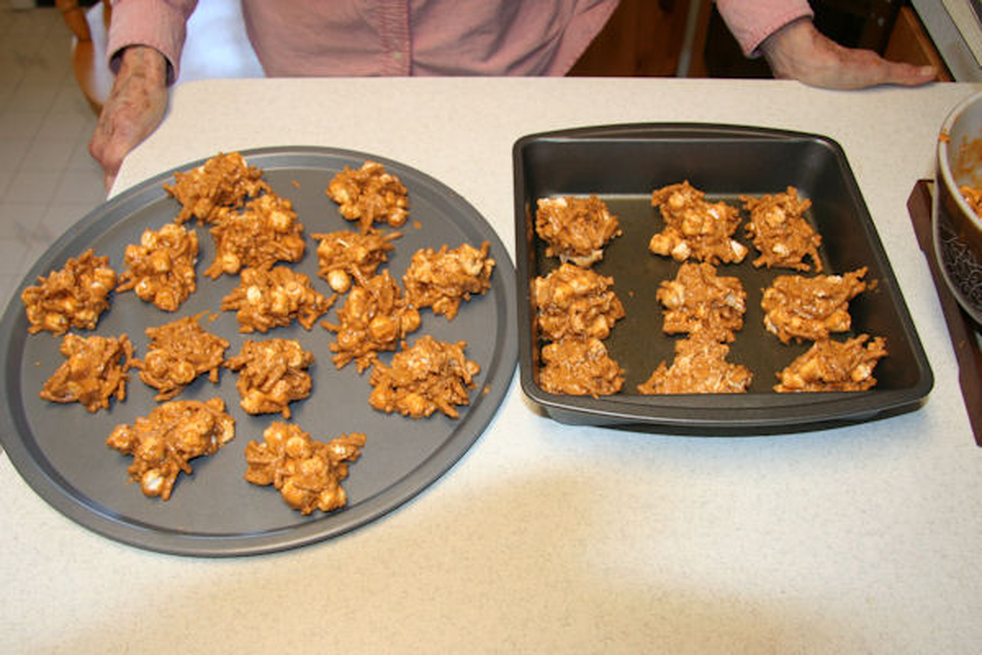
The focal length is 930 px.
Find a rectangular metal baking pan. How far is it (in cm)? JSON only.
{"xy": [644, 274], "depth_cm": 52.2}
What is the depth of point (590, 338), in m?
0.486
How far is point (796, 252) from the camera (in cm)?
51.6
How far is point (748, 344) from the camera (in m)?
0.498
